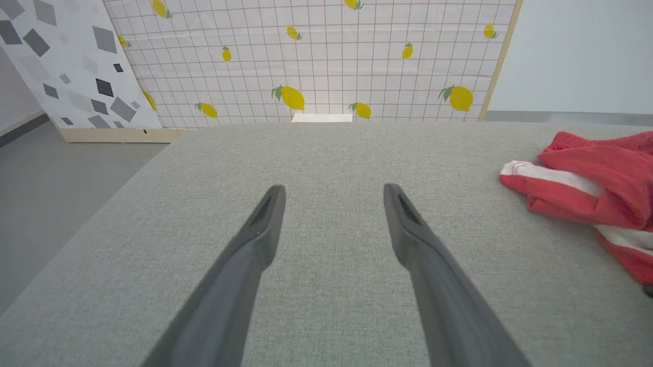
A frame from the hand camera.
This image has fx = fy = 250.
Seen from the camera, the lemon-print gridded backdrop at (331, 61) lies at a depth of 81 centimetres.
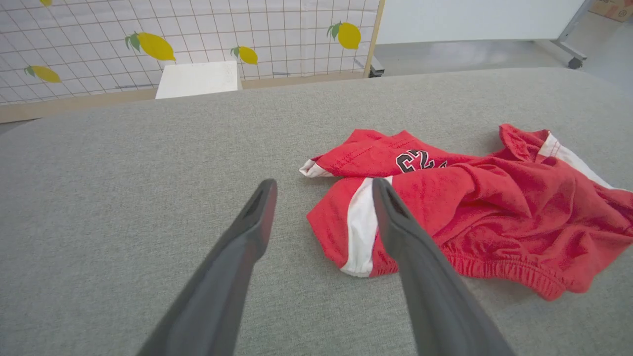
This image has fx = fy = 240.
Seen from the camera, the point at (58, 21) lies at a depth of 58 centimetres.
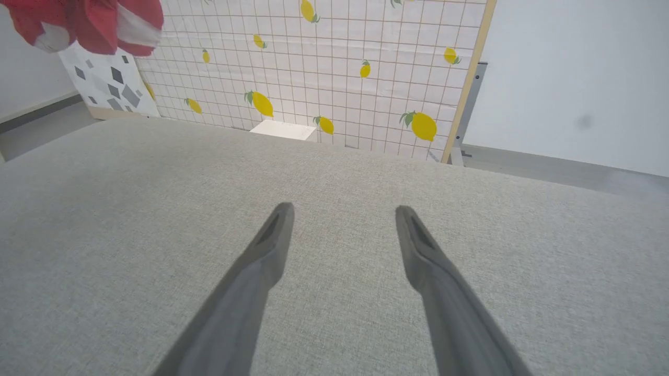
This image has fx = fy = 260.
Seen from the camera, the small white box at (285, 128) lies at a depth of 95 centimetres.
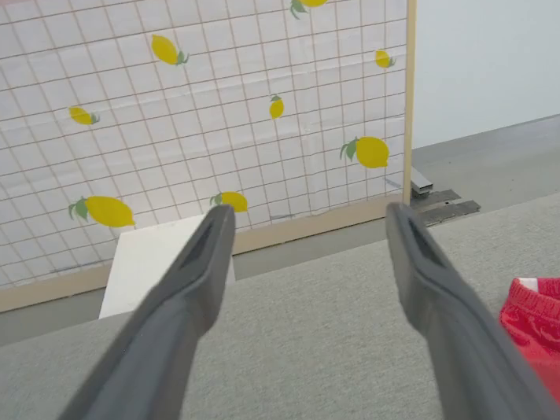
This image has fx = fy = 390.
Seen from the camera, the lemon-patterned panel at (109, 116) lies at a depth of 71 centimetres.
